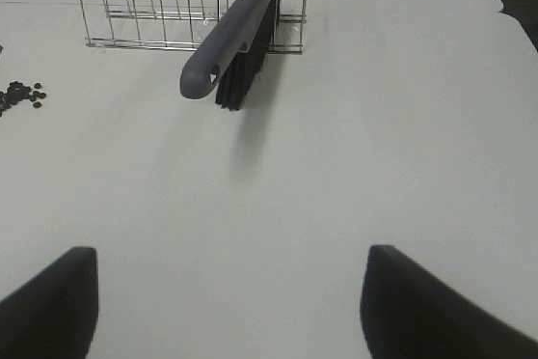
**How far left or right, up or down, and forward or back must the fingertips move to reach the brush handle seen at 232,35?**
1.1 centimeters right, 1.4 centimeters up, 36.8 centimeters forward

